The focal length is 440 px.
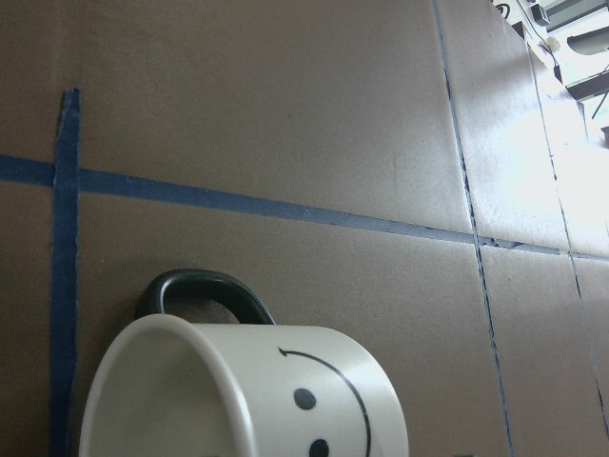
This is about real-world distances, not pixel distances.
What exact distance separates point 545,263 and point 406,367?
0.406 meters

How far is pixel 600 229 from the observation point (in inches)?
38.05

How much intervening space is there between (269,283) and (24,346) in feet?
0.400

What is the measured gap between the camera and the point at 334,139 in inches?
12.58

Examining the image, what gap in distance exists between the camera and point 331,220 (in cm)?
29.9

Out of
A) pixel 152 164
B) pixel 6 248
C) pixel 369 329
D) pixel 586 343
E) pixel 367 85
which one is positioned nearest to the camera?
pixel 6 248

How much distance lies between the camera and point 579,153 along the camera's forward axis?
3.137ft

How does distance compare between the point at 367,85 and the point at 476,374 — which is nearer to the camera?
the point at 367,85

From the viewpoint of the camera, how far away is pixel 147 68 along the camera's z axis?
0.719ft

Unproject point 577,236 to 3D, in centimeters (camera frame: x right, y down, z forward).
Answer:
(49.3, 1.1, 79.7)

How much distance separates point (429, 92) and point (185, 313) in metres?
0.358

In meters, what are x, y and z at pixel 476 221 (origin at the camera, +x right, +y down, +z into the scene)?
(0.185, -0.010, 0.477)

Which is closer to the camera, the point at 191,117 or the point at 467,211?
the point at 191,117

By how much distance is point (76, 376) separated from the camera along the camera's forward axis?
169 mm

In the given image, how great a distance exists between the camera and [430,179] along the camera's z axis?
418 mm

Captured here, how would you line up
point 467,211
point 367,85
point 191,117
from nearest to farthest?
point 191,117
point 367,85
point 467,211

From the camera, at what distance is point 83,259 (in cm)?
17.9

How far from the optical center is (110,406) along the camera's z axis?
166 mm

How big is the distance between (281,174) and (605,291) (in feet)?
2.903

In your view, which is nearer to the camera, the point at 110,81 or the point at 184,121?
the point at 110,81

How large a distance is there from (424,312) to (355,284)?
0.093m

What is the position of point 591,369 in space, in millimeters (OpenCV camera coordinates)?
(454, 221, 695)

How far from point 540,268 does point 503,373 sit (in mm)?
221
